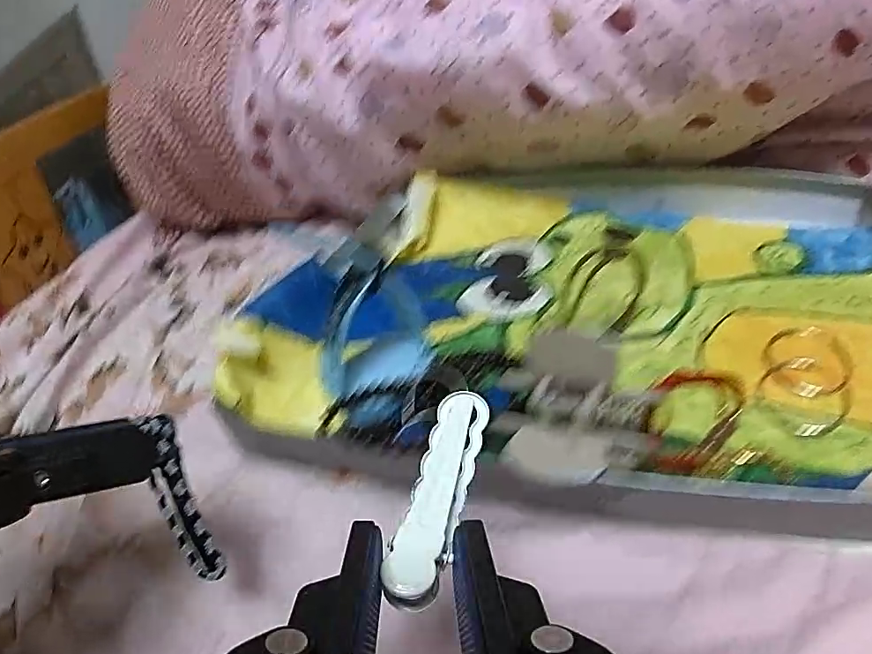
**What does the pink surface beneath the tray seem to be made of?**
It seems to be made of soft fabric, like a bedsheet.

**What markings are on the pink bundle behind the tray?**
It has scattered spots in colours such as reddish brown, along with tiny dark flecks.

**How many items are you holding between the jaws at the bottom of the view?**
You are holding one item there.

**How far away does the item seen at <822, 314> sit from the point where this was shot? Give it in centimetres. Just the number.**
21.9

